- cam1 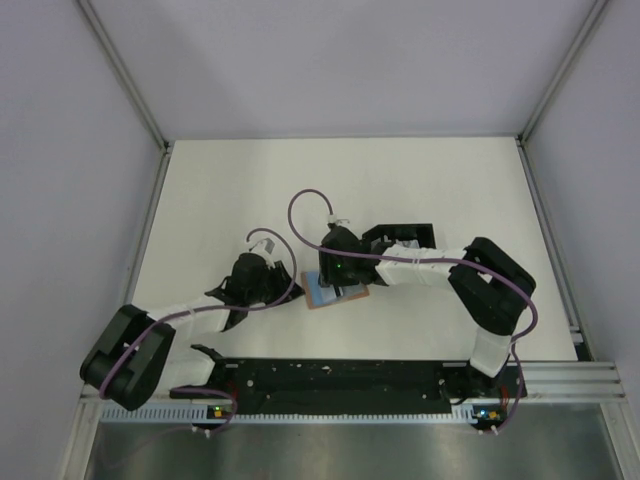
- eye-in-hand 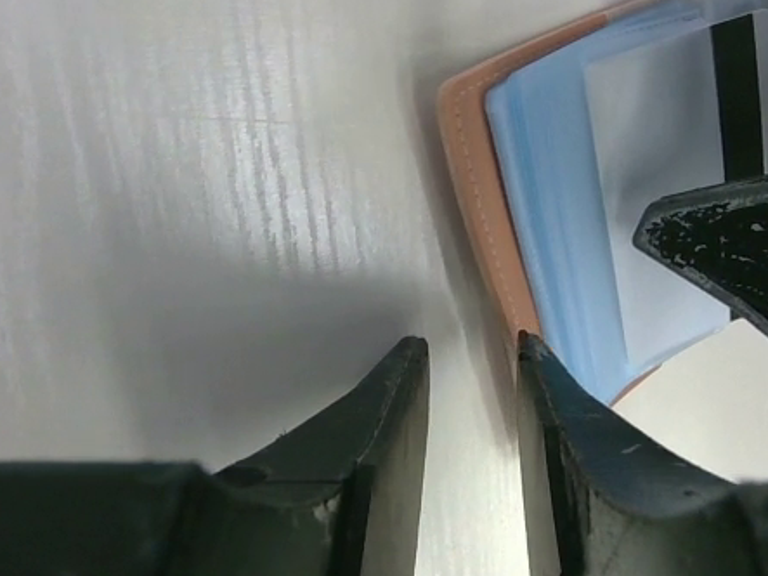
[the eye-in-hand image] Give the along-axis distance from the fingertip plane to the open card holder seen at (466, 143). 2.8 cm or so.
